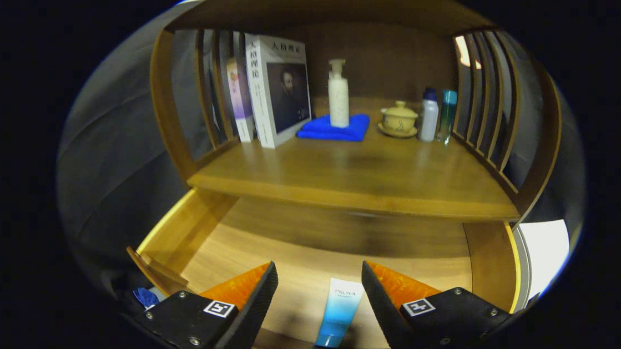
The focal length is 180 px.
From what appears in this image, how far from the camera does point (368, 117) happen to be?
1.486 ft

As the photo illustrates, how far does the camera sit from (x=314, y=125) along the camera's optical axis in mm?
385

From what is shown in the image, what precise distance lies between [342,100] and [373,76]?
0.501 feet

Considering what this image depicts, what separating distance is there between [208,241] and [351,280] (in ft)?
0.882

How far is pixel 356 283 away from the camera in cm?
20.5

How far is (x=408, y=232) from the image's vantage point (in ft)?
0.879

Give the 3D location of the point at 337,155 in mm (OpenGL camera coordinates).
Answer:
(45, 36, -299)

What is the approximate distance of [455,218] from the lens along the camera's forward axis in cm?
15.2

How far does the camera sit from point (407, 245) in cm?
24.7

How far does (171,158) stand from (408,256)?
437 millimetres

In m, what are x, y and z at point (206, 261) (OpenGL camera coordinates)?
(-0.190, -0.173, -0.250)

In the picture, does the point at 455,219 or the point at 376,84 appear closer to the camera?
the point at 455,219

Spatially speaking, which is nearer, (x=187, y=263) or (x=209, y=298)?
(x=209, y=298)

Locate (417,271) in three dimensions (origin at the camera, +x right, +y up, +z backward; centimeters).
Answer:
(16.2, -16.5, -20.1)

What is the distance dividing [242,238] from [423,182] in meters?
0.315

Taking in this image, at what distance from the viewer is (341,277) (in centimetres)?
22.0

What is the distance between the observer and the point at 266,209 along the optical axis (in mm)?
359

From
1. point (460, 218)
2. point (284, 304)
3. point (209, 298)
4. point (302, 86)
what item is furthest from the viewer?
point (302, 86)

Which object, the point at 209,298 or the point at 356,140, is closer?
the point at 209,298

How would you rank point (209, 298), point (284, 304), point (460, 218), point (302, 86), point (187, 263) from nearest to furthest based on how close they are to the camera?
point (209, 298), point (460, 218), point (284, 304), point (187, 263), point (302, 86)

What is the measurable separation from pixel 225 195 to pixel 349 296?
31.6 cm

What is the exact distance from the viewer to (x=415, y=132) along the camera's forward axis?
1.131 feet

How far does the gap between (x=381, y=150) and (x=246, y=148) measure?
27.2cm
